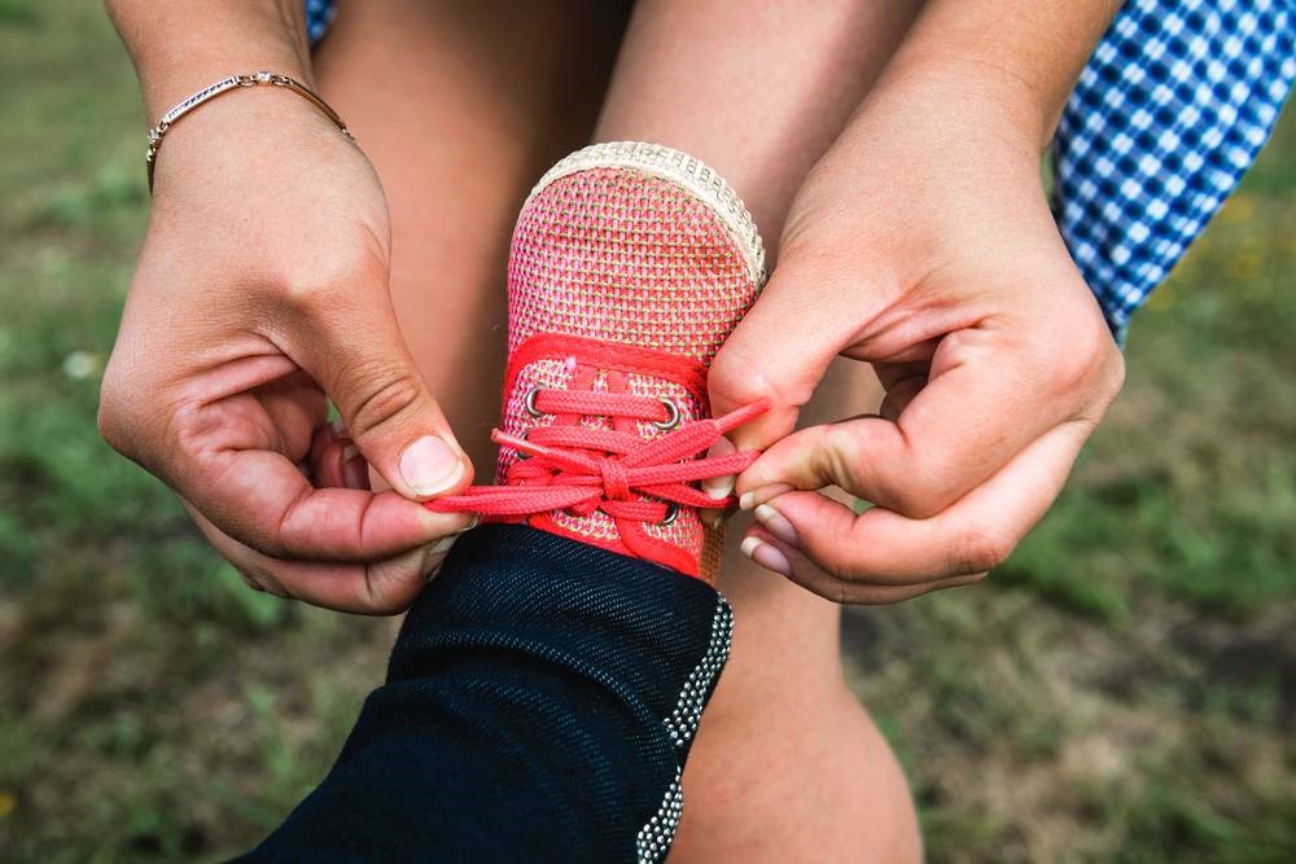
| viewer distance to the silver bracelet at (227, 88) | 49.7 centimetres |
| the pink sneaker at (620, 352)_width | 7.2 centimetres |
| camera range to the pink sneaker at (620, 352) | 49.1 centimetres |
